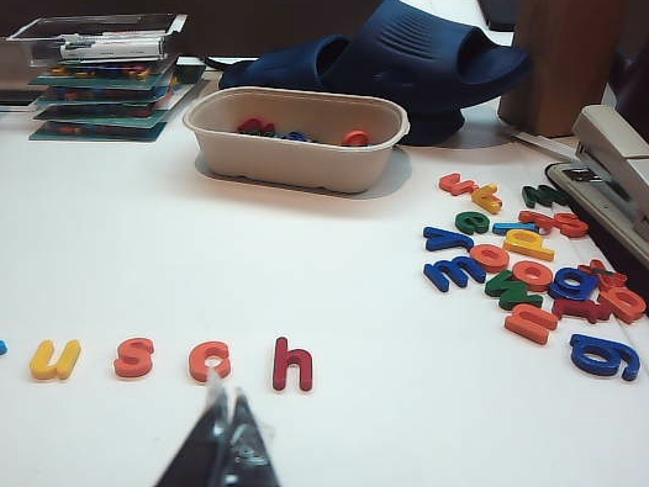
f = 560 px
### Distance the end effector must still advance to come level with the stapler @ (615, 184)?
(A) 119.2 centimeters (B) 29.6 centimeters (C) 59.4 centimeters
B

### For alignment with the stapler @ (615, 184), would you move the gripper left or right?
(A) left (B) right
B

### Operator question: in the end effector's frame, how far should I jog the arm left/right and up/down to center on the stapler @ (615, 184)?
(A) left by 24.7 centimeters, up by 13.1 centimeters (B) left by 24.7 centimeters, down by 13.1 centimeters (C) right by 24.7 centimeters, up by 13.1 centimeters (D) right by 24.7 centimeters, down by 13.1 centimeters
D

